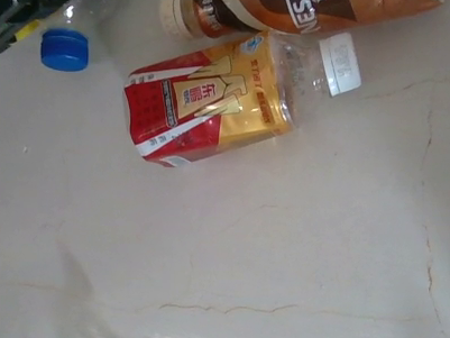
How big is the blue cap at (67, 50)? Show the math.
Physical size ≈ 3.1 cm
Opposite edges: (40, 50), (88, 50)
Size in the image = 88 - 40 = 48 px
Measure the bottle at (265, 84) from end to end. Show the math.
Physical size ≈ 12.8 cm
Opposite edges: (130, 125), (356, 58)
Size in the image = √((356 - 130)² + (125 - 58)²) = 236 px
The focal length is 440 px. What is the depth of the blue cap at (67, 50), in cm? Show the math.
Distance = focal length · physical size / size in the image = 440 · 3.1 / 48 = 28.4 cm
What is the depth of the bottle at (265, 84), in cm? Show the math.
Distance = focal length · physical size / size in the image = 440 · 12.8 / 236 = 23.9 cm
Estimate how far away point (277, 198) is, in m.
0.281
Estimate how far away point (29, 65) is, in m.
0.367
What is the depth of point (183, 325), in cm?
30.5
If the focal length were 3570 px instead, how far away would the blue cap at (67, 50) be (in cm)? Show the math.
Distance = focal length · physical size / size in the image = 3570 · 3.1 / 48 = 230.6 cm
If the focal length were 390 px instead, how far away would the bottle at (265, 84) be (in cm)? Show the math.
Distance = focal length · physical size / size in the image = 390 · 12.8 / 236 = 21.2 cm
